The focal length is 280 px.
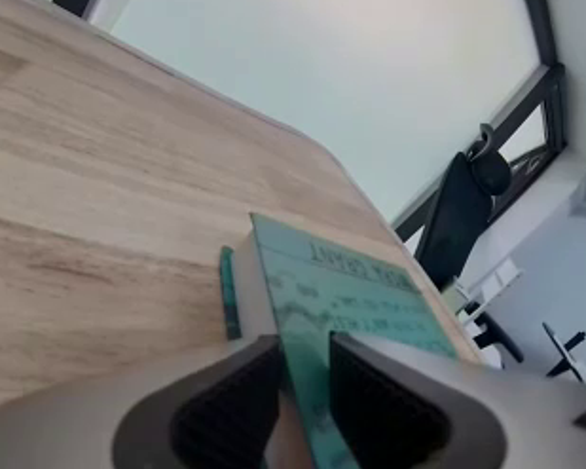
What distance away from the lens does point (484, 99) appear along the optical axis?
3.583ft

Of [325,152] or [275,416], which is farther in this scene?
[325,152]

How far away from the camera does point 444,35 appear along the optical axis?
0.804m

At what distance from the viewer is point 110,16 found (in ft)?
1.683

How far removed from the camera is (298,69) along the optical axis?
77.6 centimetres

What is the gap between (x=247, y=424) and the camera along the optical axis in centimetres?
9.0

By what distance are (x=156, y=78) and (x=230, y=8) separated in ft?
1.658

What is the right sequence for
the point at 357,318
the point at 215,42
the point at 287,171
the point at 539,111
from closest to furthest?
the point at 357,318 < the point at 287,171 < the point at 215,42 < the point at 539,111

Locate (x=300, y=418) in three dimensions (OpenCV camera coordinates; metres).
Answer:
(0.003, 0.076, 0.110)

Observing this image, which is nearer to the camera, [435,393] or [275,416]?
[435,393]

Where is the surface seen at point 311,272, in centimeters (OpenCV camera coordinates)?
(1.0, 2.1, 15.5)

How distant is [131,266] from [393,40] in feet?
3.291

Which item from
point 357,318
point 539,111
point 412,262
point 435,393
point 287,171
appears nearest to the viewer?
point 435,393

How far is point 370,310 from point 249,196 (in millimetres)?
137

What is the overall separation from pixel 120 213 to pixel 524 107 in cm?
172.3

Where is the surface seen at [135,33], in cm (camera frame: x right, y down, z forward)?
(-40.6, -49.9, 56.7)

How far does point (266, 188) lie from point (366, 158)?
0.974m

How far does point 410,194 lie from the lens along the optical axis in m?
1.437

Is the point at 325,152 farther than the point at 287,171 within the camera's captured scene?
Yes

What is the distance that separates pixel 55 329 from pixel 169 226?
0.277 ft

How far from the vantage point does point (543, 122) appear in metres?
1.474

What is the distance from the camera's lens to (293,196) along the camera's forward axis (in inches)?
11.83

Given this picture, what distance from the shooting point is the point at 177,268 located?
144 mm
